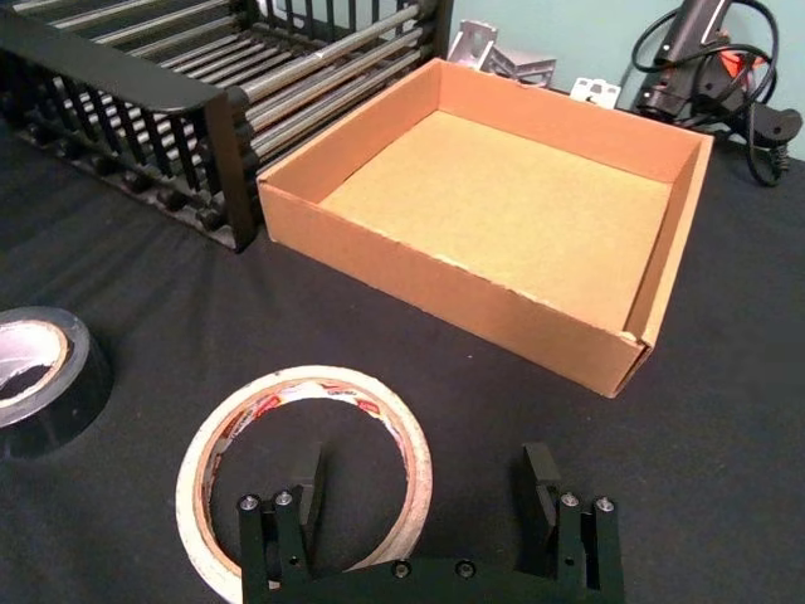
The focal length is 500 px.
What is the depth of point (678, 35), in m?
0.336
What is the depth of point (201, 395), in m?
0.212
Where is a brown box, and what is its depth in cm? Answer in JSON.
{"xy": [523, 213], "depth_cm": 31.0}
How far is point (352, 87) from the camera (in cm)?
31.5
